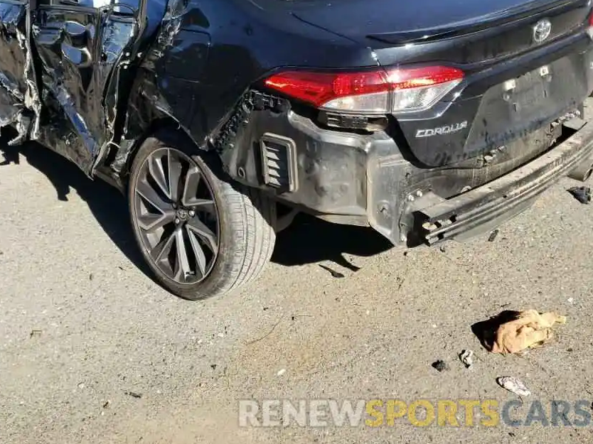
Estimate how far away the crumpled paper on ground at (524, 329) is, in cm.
304.7
